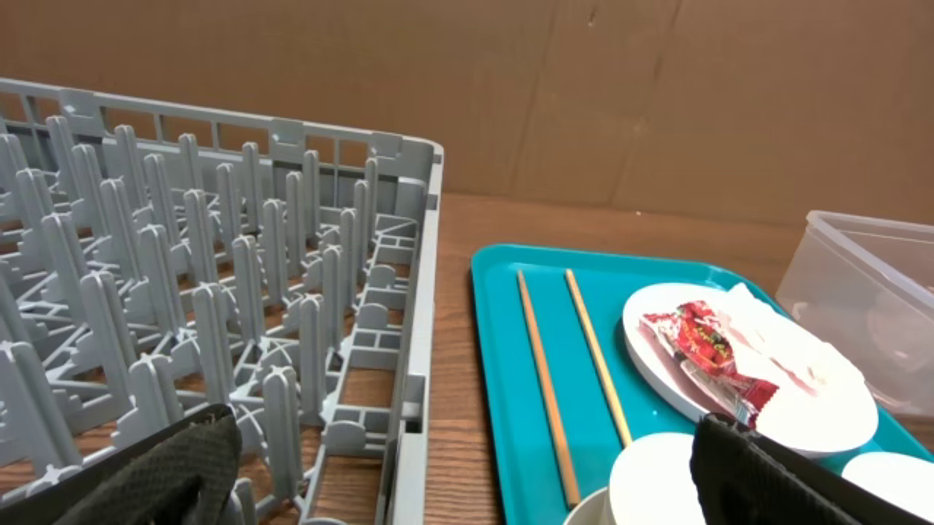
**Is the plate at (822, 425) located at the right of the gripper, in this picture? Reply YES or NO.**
YES

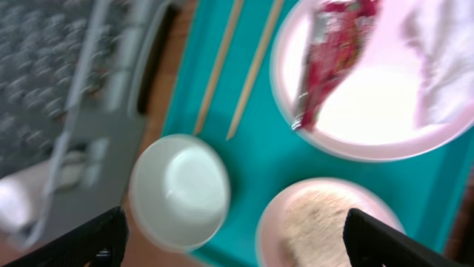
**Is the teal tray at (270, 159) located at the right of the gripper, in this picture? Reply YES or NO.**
YES

